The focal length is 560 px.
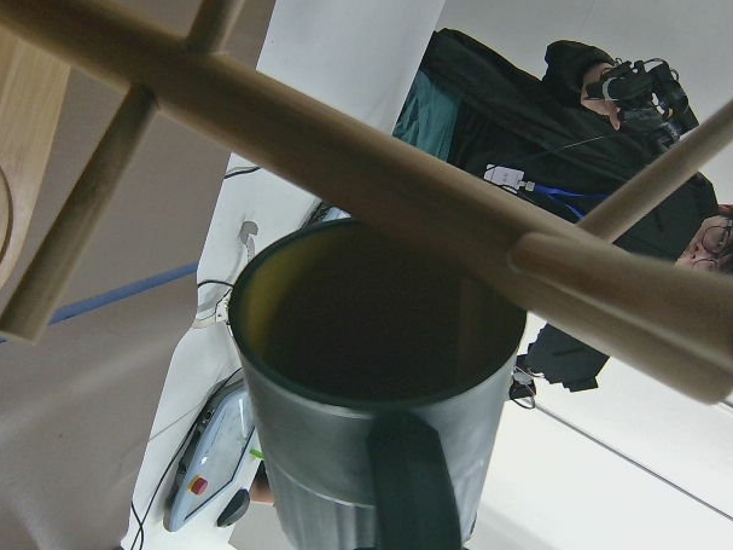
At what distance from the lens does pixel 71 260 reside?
0.145 m

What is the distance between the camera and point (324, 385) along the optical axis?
0.634ft

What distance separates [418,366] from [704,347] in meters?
0.123

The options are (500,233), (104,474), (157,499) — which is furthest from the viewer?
(157,499)

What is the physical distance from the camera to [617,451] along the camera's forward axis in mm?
2393

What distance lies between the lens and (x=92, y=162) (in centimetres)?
15.4

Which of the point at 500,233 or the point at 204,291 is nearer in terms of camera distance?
the point at 500,233

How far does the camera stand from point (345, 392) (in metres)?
0.198

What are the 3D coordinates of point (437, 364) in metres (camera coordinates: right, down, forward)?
(0.023, 0.029, 0.182)

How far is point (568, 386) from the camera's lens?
3.385 ft

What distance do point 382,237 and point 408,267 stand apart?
0.041 feet

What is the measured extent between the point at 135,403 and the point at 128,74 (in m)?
0.400

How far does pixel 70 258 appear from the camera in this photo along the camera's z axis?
145mm

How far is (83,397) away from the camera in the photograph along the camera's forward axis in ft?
1.401

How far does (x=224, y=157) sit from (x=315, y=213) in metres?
0.513

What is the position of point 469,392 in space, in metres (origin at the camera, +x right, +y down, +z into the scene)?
(0.022, 0.025, 0.119)

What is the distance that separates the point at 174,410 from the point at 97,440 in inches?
14.88

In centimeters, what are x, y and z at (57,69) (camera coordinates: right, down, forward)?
(-14.4, -9.6, 26.3)

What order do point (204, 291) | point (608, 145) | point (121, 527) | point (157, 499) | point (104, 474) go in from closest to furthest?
point (104, 474)
point (121, 527)
point (204, 291)
point (157, 499)
point (608, 145)

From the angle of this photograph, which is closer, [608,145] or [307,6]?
[307,6]

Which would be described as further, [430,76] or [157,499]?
[430,76]

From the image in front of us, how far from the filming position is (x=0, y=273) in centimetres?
29.0
